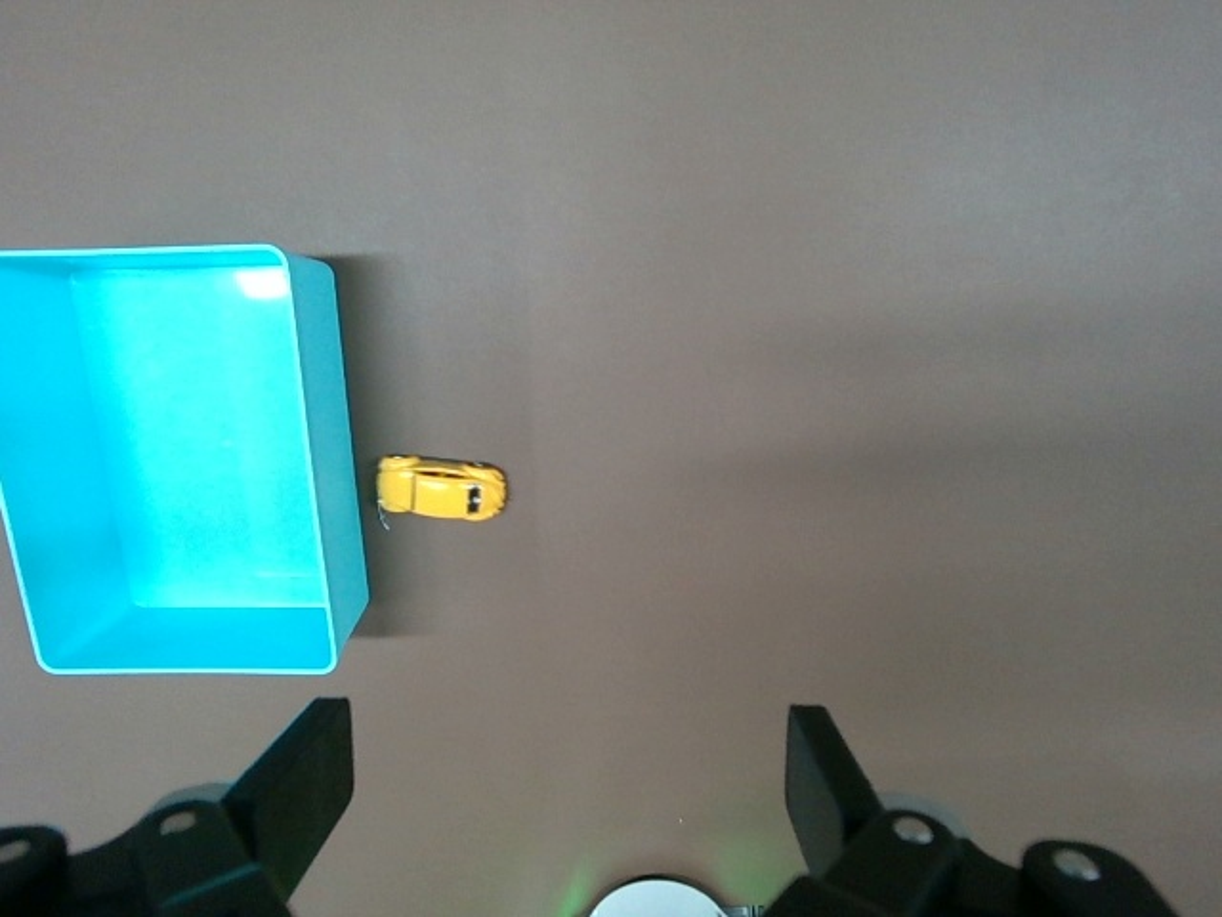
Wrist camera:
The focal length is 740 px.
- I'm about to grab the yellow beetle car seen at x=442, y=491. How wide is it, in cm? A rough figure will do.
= 5
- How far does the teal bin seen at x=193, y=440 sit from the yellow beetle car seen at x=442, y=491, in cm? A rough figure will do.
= 23
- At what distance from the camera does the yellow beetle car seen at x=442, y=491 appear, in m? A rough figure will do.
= 0.61
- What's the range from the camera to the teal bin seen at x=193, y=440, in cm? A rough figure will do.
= 63
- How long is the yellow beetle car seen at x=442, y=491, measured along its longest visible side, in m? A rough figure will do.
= 0.11
